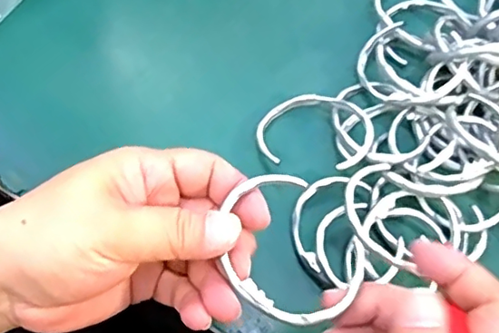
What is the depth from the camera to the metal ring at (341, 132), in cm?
34.1
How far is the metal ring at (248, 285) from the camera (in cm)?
24.1
